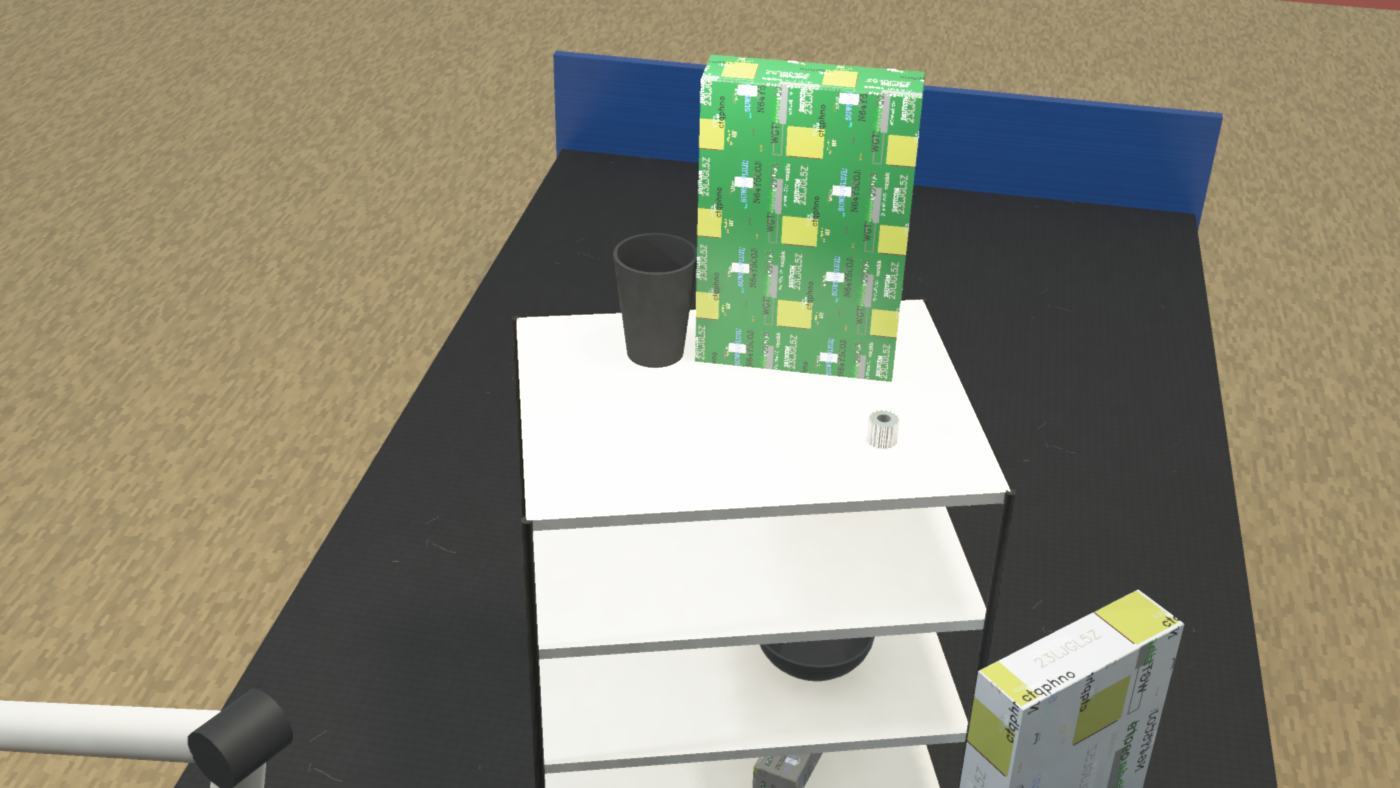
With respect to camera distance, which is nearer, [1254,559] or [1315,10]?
[1254,559]

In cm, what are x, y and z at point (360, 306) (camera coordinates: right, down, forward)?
(-77.9, -20.1, 367.3)

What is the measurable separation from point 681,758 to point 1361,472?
2224 mm

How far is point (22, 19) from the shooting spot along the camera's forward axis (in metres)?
5.081

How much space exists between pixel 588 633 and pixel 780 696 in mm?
236

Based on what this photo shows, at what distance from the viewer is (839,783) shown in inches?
63.72

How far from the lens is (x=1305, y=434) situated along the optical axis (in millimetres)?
3327

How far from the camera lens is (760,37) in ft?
16.681

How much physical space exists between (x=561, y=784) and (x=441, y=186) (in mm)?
2788

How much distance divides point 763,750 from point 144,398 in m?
2.264

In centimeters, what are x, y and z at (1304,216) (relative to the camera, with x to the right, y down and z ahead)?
(156.5, -45.9, 414.1)

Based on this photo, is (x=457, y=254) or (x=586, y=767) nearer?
(x=586, y=767)

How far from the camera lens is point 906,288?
2468 millimetres

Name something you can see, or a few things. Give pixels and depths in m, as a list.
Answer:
- gear [882,429]: 1.365 m
- cup [655,296]: 1.420 m

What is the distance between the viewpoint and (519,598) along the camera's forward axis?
1858mm

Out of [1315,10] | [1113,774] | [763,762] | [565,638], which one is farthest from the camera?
[1315,10]

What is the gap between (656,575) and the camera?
57.00 inches

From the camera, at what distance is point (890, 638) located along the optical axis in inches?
62.65
